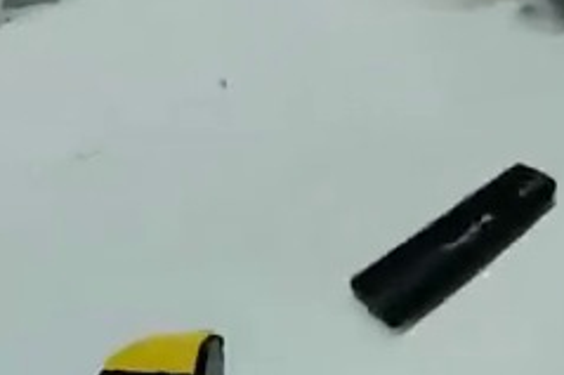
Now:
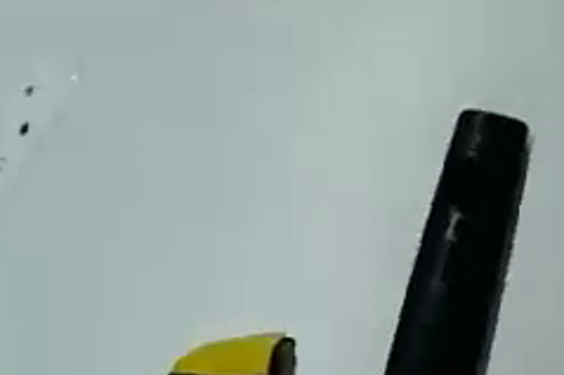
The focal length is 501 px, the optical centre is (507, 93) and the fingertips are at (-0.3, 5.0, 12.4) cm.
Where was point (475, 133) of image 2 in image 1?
[522, 178]
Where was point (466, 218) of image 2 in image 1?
[493, 220]
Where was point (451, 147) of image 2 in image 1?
[497, 179]
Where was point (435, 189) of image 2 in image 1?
[468, 195]
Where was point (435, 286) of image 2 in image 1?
[448, 248]
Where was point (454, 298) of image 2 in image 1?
[450, 256]
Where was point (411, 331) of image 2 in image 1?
[413, 264]
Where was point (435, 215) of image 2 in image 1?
[462, 209]
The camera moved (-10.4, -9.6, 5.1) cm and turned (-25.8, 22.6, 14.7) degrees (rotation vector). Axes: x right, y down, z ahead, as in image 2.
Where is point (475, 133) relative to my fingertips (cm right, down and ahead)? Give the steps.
Match in image 1: (522, 178)
Lens distortion: small
Corrected for the turn = (522, 178) rotated by (25.8, -22.6, -14.7) degrees = (304, -34)
Disparity in x = 304 - 475 = -171 px
Pixels from centre = 304 - 507 = -203 px
Depth = (focal length × move right - pixels from centre × move ahead) / disparity = (501 × (-10.4) - (-203) × 5.1) / (-171) = (-5210.4 - (-1035.3)) / (-171) = -4175.1 / (-171) = 24.4 cm
Right of the camera = (x - centre x) × depth / focal length = (475 - 507) × 24.4 / 501 = -1.6 cm
Down from the camera = (y - centre y) × depth / focal length = (133 - 93) × 24.4 / 501 = 1.9 cm
Offset = (right, down, depth) - fingertips = (-1.6, 1.9, 24.4) - (-0.3, 5.0, 12.4) = (-1.3, -3.1, 12.0) cm
Would the fingertips close on that exact spot? no
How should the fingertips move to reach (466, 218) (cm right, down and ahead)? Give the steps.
Match in image 1: (493, 220)
Lens distortion: small
Corrected for the turn = (493, 220) rotated by (25.8, -22.6, -14.7) degrees = (288, 18)
Disparity in y = 18 - 218 = -200 px
Pixels from centre = 18 - 93 = -75 px
Depth = (focal length × move down - pixels from centre × move ahead) / disparity = (501 × (-9.6) - (-75) × 5.1) / (-200) = (-4809.6 - (-382.5)) / (-200) = -4427.1 / (-200) = 22.1 cm
Right of the camera = (x - centre x) × depth / focal length = (466 - 507) × 22.1 / 501 = -1.8 cm
Down from the camera = (y - centre y) × depth / focal length = (218 - 93) × 22.1 / 501 = 5.5 cm
Offset = (right, down, depth) - fingertips = (-1.8, 5.5, 22.1) - (-0.3, 5.0, 12.4) = (-1.5, 0.5, 9.7) cm
Would the fingertips close on that exact spot? no
